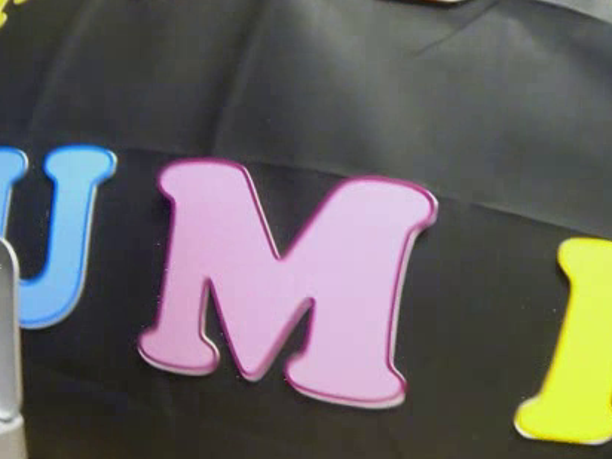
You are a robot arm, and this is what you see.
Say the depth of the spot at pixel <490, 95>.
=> 62.7 centimeters.
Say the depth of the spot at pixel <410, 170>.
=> 61.4 centimeters.
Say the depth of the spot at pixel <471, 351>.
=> 57.3 centimeters.
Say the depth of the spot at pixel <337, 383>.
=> 59.3 centimeters.
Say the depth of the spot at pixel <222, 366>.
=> 62.4 centimeters.
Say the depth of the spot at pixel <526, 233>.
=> 58.0 centimeters.
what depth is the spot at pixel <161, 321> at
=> 64.2 centimeters.
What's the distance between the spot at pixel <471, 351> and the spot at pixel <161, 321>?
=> 43.0 centimeters.
